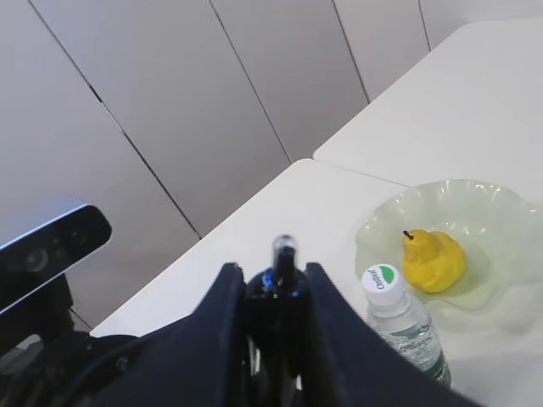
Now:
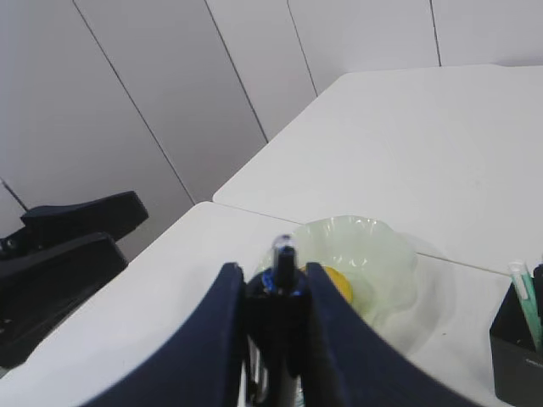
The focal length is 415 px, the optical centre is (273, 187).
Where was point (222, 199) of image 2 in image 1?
[323, 157]
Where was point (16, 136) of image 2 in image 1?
[135, 89]
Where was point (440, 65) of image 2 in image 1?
out of view
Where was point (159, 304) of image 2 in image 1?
[260, 254]
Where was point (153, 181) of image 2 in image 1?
[253, 138]
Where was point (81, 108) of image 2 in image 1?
[191, 64]
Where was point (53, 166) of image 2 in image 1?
[165, 119]
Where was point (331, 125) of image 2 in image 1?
[447, 81]
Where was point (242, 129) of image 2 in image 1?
[343, 87]
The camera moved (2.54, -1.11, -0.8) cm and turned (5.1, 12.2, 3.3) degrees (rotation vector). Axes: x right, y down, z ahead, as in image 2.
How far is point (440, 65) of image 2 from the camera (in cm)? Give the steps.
In image 1: out of view, so can't triangulate
Depth by eye ≈ 106.3 cm
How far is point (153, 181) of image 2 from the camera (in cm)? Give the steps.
In image 1: (253, 138)
Lens distortion: small
Without the rotation = (253, 138) rotated by (-5.1, -12.2, -3.3) degrees = (161, 178)
Shift in x = 161 - 153 = 8 px, too small to triangulate
Depth by eye ≈ 135.8 cm
